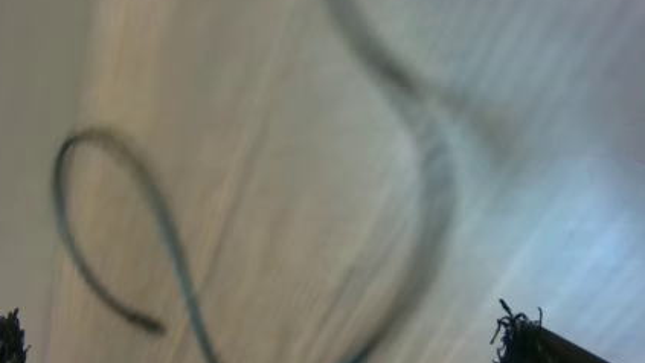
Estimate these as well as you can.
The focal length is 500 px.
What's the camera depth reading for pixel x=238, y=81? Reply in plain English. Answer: About 27.8 centimeters from the camera.
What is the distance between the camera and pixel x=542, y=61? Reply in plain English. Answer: It's 19.7 centimeters away.
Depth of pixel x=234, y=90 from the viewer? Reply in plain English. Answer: Depth: 28.1 centimeters.
